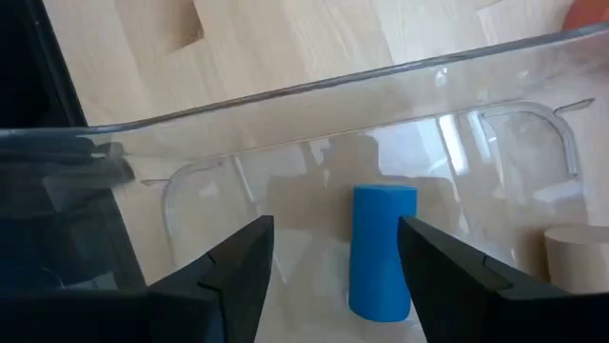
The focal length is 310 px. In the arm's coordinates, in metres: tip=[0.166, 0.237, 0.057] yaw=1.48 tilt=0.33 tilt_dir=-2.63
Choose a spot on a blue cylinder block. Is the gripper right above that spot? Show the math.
Blue cylinder block: pixel (383, 250)
Where the gripper would land: (348, 196)
Offset right in the image ≈ 0.018 m
Offset up in the image ≈ -0.019 m
Image right, in the arm's axes = (cos(yaw), sin(yaw)) = (cos(1.48), sin(1.48)) = (0.091, 0.996)
Image up, in the arm's axes = (-sin(yaw), cos(yaw)) = (-0.996, 0.091)
Move = offset right × image right + offset up × image up = 0.018 × (0.091, 0.996) + (-0.019) × (-0.996, 0.091) = (0.021, 0.016) m
Goal = tip + move = (0.166, 0.237) + (0.021, 0.016) = (0.187, 0.253) m
Distance to move = √(0.021² + 0.016²) = 0.026 m
Lined up (within 0.02 m)? 0.026 ≥ 0.02, so no
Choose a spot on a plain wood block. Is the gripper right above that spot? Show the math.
Plain wood block: pixel (576, 257)
Where the gripper would land: (348, 196)
Offset right in the image ≈ 0.103 m
Offset up in the image ≈ -0.022 m
Image right, in the arm's axes = (cos(yaw), sin(yaw)) = (cos(1.48), sin(1.48)) = (0.091, 0.996)
Image up, in the arm's axes = (-sin(yaw), cos(yaw)) = (-0.996, 0.091)
Move = offset right × image right + offset up × image up = 0.103 × (0.091, 0.996) + (-0.022) × (-0.996, 0.091) = (0.031, 0.101) m
Goal = tip + move = (0.166, 0.237) + (0.031, 0.101) = (0.197, 0.338) m
Distance to move = √(0.031² + 0.101²) = 0.106 m
Lined up (within 0.02 m)? 0.106 ≥ 0.02, so no
